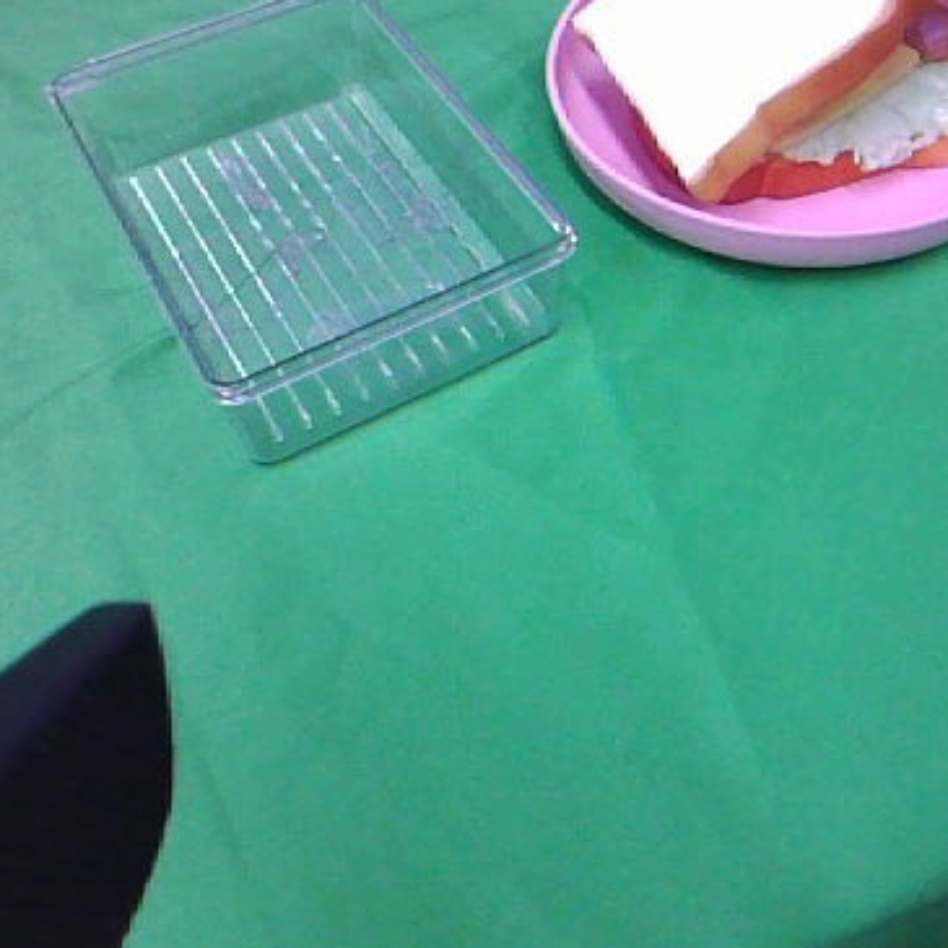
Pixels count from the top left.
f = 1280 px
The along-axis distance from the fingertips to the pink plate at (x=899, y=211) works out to 39 centimetres.
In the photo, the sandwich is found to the right of the gripper.
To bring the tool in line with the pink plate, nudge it right.
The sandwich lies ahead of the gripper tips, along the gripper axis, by 37 centimetres.
